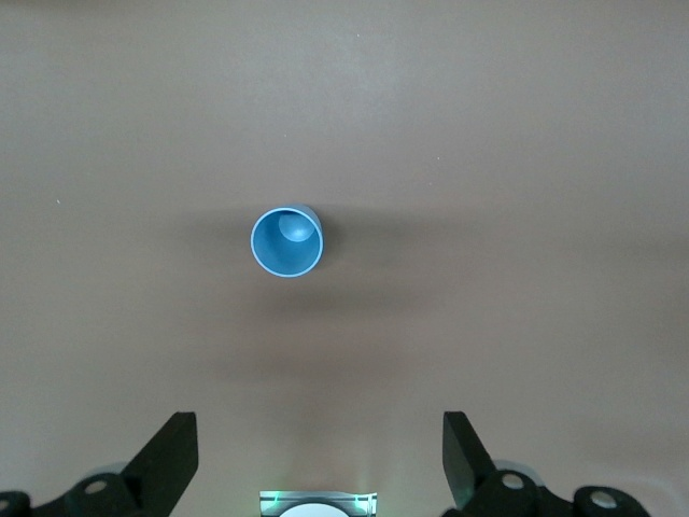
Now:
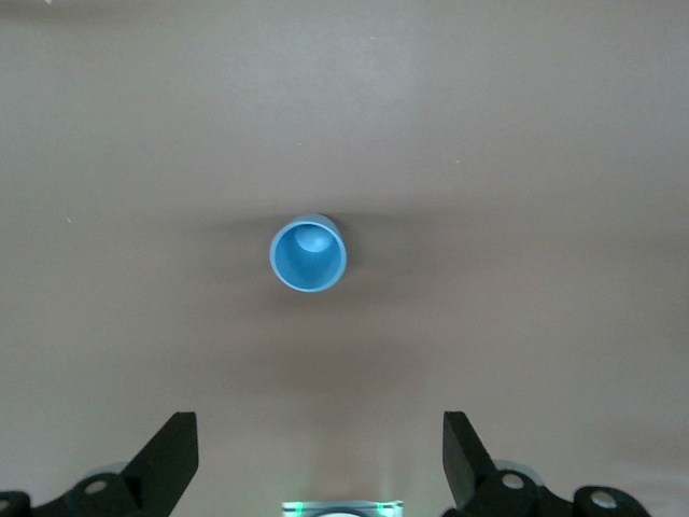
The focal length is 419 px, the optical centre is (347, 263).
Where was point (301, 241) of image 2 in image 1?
[284, 230]
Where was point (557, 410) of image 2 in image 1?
[532, 408]
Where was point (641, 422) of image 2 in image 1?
[614, 423]
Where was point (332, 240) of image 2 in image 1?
[312, 229]
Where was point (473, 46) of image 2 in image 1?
[454, 47]
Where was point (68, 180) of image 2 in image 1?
[59, 162]
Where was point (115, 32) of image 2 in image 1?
[110, 21]
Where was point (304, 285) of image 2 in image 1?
[282, 271]
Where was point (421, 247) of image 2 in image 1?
[401, 240]
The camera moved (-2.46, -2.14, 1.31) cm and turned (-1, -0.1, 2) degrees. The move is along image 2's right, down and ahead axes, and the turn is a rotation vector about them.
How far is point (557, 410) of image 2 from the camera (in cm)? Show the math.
Same point in image 1: (532, 408)
Lens distortion: small
Corrected for the turn = (532, 408) rotated by (1, 0.1, -2) degrees = (537, 393)
Disparity in x = 537 - 557 = -20 px
Pixels from centre = 537 - 347 = 190 px
Depth = (focal length · move right - pixels from centre · move ahead) / disparity = (419 · (-2.46) - 190 · 1.31) / (-20) = (-1030.74 - 248.9) / (-20) = -1279.64 / (-20) = 64.0 cm
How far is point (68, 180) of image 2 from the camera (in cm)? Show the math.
Same point in image 1: (59, 162)
Lens distortion: small
Corrected for the turn = (59, 162) rotated by (1, 0.1, -2) degrees = (55, 165)
Disparity in y = 165 - 180 = -15 px
Pixels from centre = 165 - 263 = -98 px
Depth = (focal length · move down - pixels from centre · move ahead) / disparity = (419 · (-2.14) - (-98) · 1.31) / (-15) = (-896.66 - (-128.38)) / (-15) = -768.28 / (-15) = 51.2 cm
